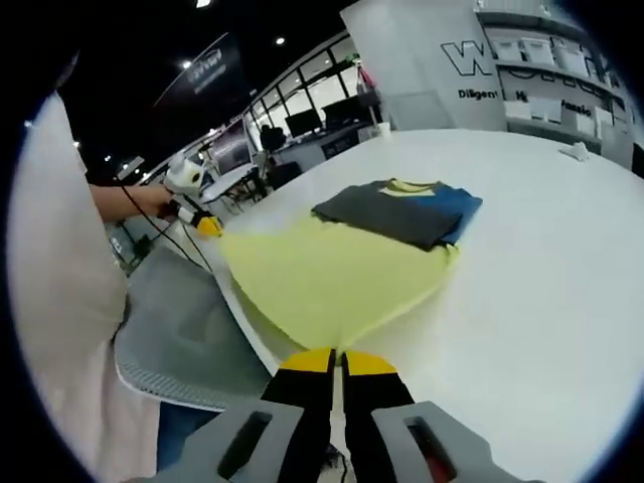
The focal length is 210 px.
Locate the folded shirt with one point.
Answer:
[403, 206]

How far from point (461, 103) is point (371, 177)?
7.723 feet

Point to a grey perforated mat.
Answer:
(182, 337)

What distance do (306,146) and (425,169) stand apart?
2.157 m

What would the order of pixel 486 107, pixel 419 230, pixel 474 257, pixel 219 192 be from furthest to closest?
pixel 486 107 > pixel 219 192 > pixel 419 230 > pixel 474 257

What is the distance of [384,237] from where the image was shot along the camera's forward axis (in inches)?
12.46

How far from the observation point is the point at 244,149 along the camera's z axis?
2.600 feet

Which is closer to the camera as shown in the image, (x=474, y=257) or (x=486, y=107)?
(x=474, y=257)

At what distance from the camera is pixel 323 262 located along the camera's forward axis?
310 mm

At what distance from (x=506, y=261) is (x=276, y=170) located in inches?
117.04

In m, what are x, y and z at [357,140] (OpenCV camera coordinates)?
(0.307, -1.426, 2.437)

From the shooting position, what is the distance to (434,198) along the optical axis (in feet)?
1.196

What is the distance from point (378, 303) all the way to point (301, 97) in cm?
515.6

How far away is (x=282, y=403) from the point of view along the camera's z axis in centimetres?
6.0

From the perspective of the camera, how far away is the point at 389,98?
1053mm

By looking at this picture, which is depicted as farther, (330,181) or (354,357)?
(330,181)

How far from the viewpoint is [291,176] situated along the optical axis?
2726 millimetres

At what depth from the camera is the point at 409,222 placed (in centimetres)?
32.2

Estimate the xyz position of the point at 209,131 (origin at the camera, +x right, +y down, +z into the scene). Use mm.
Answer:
(-3681, -3596, 4784)
